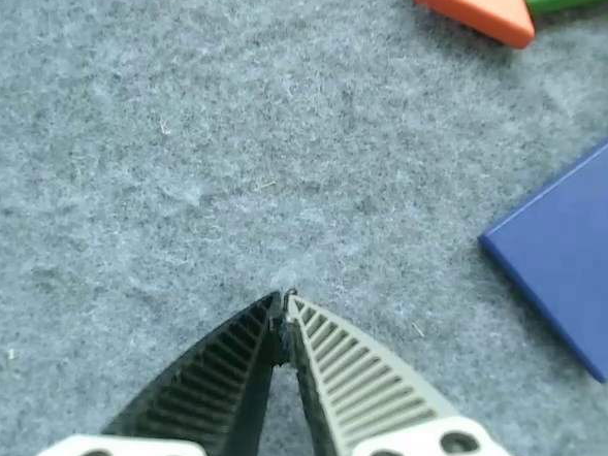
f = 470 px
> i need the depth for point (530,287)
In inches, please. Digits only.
4.6
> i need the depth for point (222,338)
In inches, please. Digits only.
4.3
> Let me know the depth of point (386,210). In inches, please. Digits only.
5.2
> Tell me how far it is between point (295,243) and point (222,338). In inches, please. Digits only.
1.5
